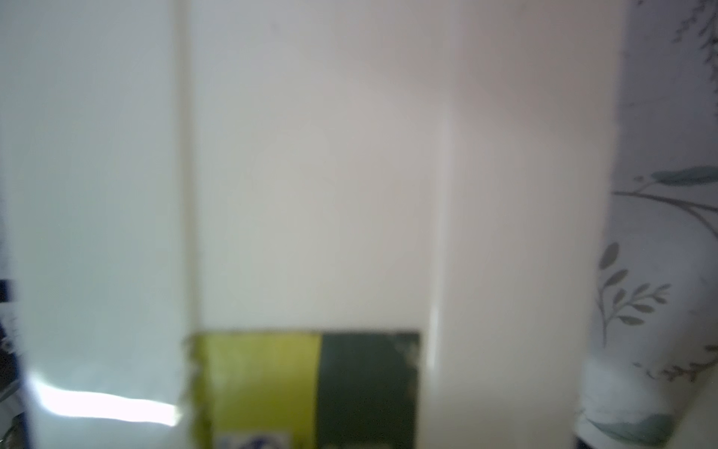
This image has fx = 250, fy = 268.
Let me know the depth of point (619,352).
Point (619,352) sits about 105mm away.
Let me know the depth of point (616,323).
Point (616,323) sits about 105mm away.
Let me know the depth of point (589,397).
Point (589,397) sits about 110mm away.
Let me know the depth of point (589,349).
Point (589,349) sits about 109mm away.
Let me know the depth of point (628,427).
Point (628,427) sits about 107mm away.
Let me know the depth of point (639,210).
Point (639,210) sits about 99mm away.
